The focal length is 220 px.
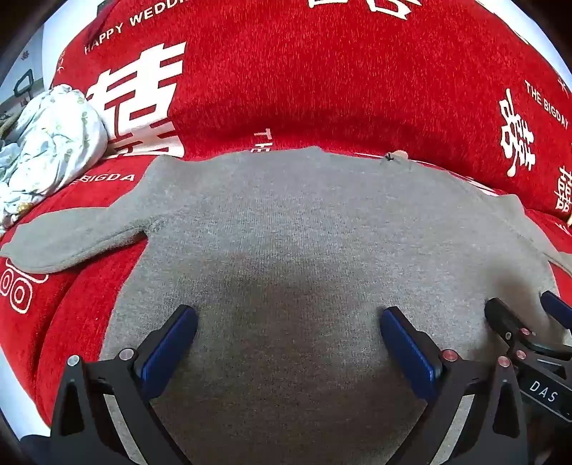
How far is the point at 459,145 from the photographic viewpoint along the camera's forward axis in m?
0.288

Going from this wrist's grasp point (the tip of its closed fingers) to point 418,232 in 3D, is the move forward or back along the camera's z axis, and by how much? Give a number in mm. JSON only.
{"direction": "forward", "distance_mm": 29}

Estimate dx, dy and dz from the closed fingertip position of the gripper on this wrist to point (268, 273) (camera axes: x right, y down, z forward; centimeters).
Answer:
(-1.2, -1.9, -0.5)

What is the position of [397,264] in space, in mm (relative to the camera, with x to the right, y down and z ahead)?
(72, 13, 134)

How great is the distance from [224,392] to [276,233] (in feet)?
0.343

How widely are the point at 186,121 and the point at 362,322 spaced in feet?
1.409

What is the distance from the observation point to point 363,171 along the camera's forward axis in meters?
0.245

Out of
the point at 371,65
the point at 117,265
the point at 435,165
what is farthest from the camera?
the point at 435,165

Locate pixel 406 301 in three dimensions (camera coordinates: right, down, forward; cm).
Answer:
(6.9, 3.3, 11.3)

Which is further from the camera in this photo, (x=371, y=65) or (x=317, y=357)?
(x=371, y=65)

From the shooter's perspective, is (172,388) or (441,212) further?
(441,212)

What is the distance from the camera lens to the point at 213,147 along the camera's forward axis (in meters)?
0.385

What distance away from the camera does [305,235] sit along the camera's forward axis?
151 millimetres

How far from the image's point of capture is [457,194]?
22.1cm

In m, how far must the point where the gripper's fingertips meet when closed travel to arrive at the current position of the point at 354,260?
0.049

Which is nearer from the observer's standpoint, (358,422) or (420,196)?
(358,422)

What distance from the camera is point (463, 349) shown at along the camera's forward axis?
0.285ft

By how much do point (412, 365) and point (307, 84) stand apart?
0.365 metres

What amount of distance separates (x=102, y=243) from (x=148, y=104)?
371mm

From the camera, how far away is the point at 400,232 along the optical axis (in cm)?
15.9

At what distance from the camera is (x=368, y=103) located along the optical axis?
0.281 metres

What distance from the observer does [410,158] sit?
34.5 cm

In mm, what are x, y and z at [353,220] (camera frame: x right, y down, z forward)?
(50, -20, 166)

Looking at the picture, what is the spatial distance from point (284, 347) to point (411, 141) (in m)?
0.386

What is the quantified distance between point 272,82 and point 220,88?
0.305ft

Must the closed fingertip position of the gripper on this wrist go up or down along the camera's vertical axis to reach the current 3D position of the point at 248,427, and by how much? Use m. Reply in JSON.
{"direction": "down", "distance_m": 0.042}

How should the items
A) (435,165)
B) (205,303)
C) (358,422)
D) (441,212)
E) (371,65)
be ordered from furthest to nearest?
(435,165)
(371,65)
(441,212)
(205,303)
(358,422)
